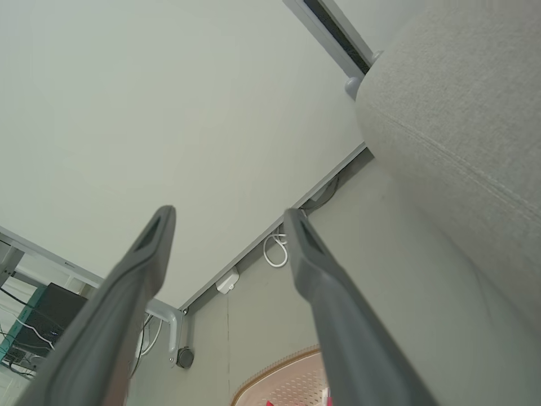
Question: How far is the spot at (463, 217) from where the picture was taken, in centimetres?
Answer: 26.4 centimetres

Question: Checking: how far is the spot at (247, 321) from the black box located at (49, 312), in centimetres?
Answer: 137.7 centimetres

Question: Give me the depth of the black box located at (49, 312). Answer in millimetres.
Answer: 1433 millimetres

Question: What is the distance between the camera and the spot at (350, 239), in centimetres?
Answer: 74.2 centimetres

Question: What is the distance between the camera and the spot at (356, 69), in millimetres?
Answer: 695 millimetres

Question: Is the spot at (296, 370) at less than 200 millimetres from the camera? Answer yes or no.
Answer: no

